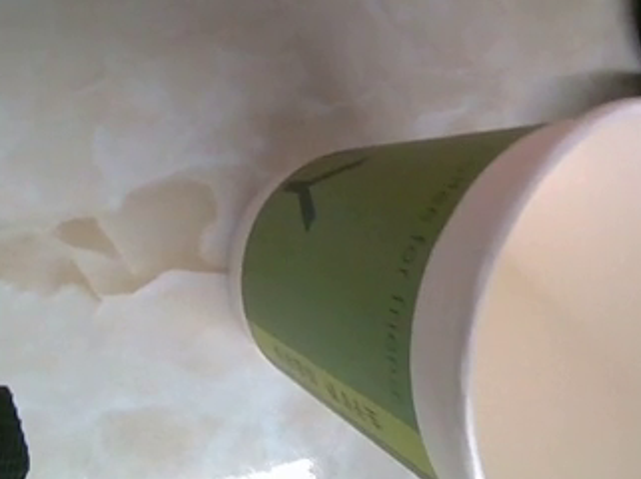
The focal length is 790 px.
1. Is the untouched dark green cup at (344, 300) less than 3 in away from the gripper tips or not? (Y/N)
Y
